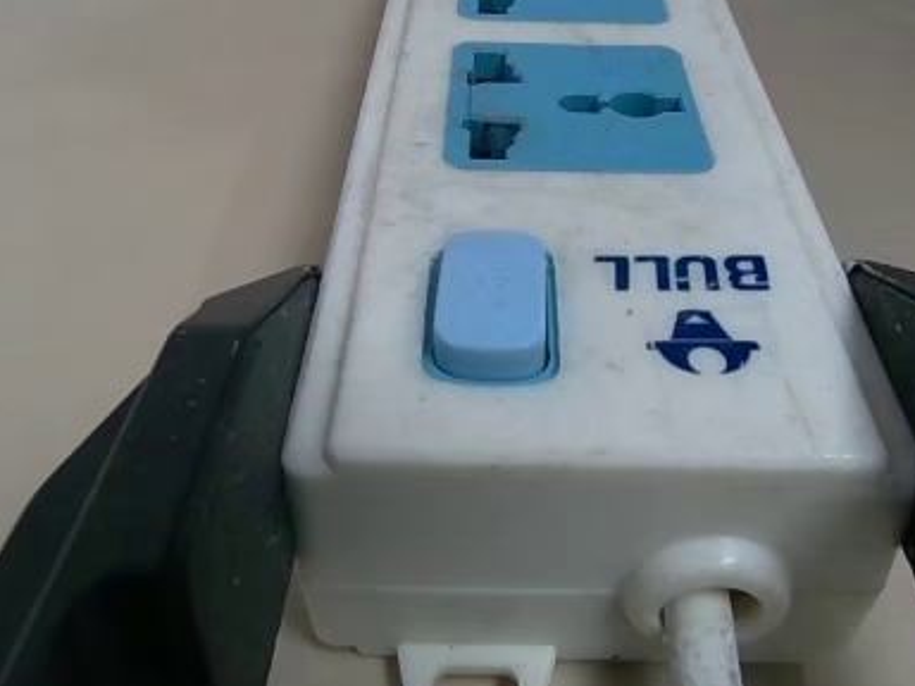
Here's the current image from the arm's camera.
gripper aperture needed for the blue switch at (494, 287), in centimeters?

Maybe 1.1 cm.

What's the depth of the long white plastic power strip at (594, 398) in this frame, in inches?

Close to 3.3 in.

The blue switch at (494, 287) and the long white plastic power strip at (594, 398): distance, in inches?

roughly 0.6 in

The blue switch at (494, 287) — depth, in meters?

0.091 m from the camera.

